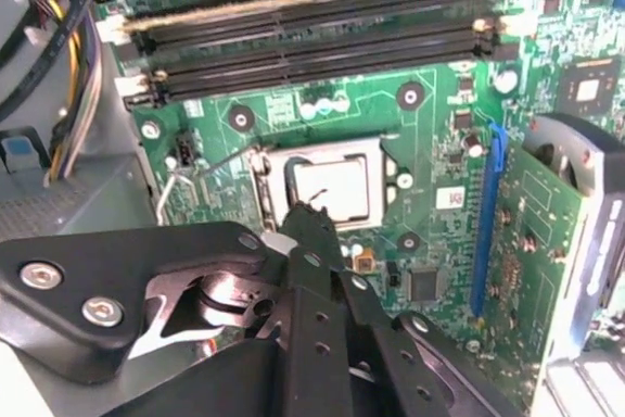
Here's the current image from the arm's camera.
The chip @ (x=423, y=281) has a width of 1.7 cm.
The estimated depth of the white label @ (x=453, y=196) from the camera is 20.9 cm.
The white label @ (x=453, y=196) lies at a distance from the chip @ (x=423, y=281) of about 5.2 cm.
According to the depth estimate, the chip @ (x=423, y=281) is 23.7 cm from the camera.
